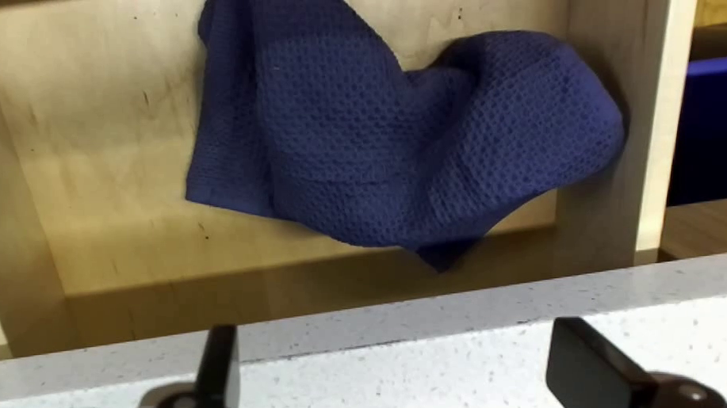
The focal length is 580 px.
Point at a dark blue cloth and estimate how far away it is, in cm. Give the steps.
Location: (388, 155)
Edge pixels: (202, 103), (601, 169)
Apparent size = √((601 - 202)² + (169 - 103)²) = 404 px
True size ≈ 22.1 cm
Depth = focal length · true size / apparent size = 580 · 22.1 / 404 = 31.7 cm
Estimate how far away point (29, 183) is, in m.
0.373
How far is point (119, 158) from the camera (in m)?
0.371
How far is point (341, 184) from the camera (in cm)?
32.1
